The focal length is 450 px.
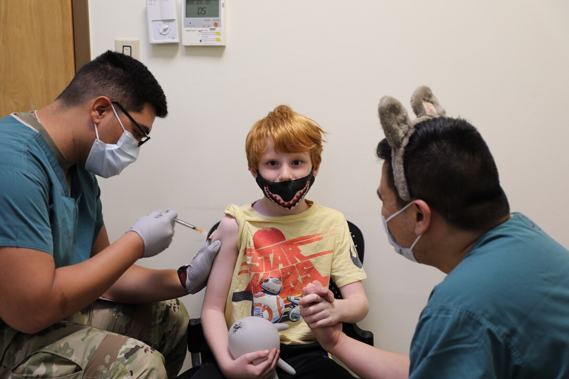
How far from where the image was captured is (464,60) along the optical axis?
1.75m

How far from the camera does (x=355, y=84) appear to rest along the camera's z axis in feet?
5.84

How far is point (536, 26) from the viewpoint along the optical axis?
5.66ft

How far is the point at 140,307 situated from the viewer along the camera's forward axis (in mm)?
1604

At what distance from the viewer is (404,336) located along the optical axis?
75.1 inches

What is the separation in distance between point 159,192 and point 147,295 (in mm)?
512

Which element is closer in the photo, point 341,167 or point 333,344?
point 333,344

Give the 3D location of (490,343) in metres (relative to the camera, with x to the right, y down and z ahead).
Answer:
(0.35, 0.26, 0.77)

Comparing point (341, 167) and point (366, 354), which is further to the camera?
point (341, 167)

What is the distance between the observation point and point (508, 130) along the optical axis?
1.77m

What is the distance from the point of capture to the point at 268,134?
1435mm

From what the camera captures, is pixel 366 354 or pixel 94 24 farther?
pixel 94 24

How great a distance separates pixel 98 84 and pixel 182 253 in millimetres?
860

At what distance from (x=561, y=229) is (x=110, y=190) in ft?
6.21

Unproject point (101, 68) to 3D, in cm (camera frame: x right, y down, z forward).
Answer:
(-55, -37, 136)

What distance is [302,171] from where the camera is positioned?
144 cm

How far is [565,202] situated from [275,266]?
1.22 m

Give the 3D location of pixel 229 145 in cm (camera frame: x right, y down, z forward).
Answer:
(-23, -19, 187)

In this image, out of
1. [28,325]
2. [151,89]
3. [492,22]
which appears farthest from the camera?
[492,22]

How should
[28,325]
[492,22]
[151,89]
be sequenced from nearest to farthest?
1. [28,325]
2. [151,89]
3. [492,22]

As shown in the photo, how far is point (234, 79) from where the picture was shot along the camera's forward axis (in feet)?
6.01

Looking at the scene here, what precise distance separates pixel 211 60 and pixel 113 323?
1.07 meters

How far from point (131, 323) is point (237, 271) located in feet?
1.40
